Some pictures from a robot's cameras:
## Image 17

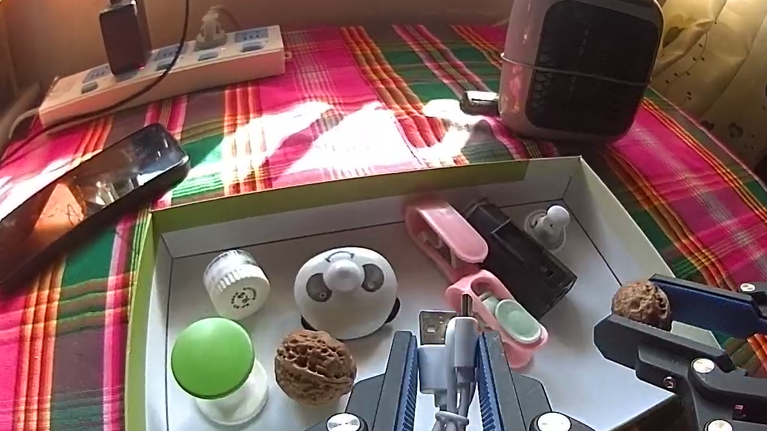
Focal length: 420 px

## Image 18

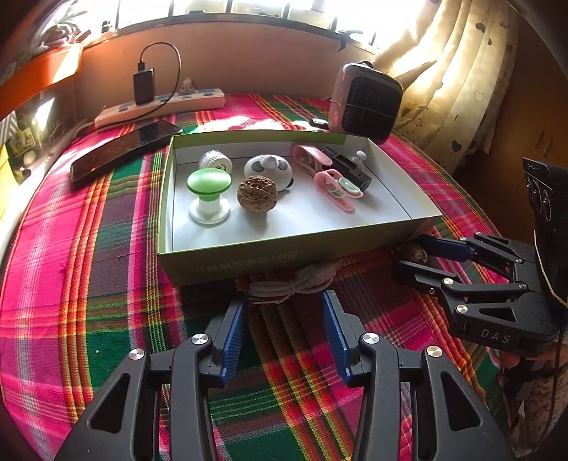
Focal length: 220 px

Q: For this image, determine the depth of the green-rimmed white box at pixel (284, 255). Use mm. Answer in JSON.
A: {"estimate_mm": 133}
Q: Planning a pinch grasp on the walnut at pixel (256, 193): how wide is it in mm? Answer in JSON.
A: {"estimate_mm": 31}
